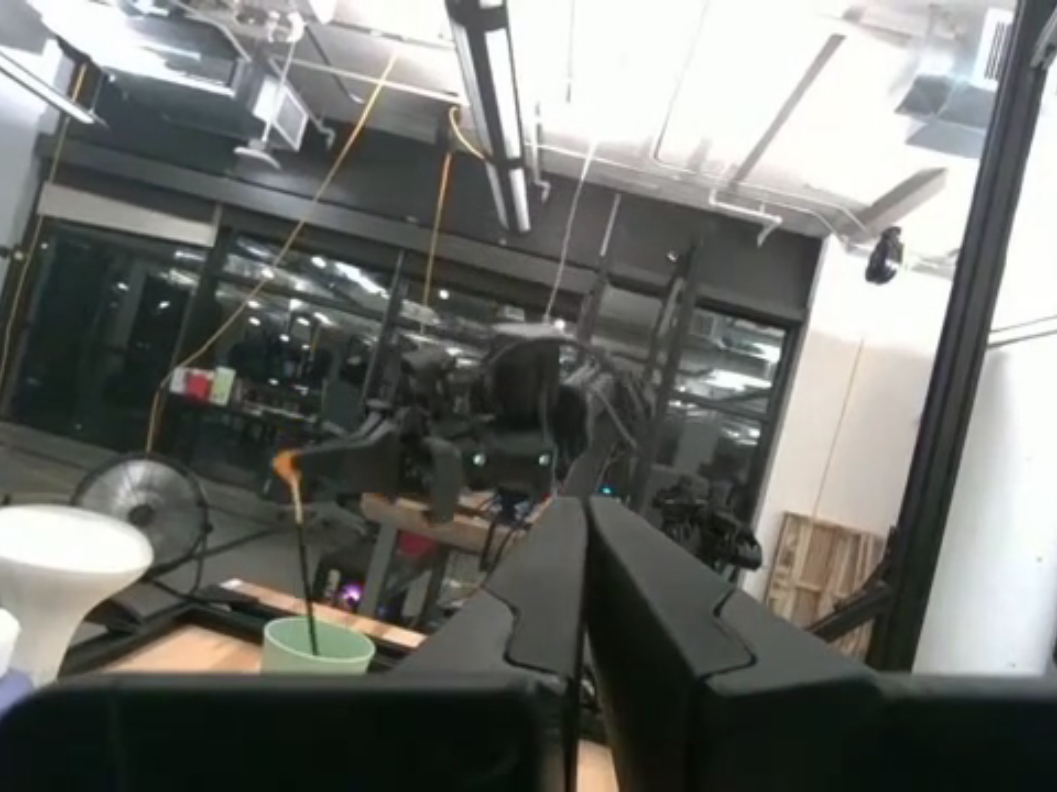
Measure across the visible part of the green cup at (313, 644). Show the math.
Physical span: about 8.3 cm
Opposite edges: (263, 643), (375, 647)
Span in pixels = sqrt((375 - 263)^2 + (647 - 643)^2) = 112 px
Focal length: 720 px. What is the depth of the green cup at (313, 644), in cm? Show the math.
Distance from the camera = focal length * physical span / span in pixels = 720 * 8.3 / 112 = 53.4 cm
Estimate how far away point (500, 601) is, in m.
0.07
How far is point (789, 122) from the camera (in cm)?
362.7
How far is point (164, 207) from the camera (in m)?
4.74
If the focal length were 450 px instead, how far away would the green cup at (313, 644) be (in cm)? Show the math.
Distance from the camera = focal length * physical span / span in pixels = 450 * 8.3 / 112 = 33.3 cm
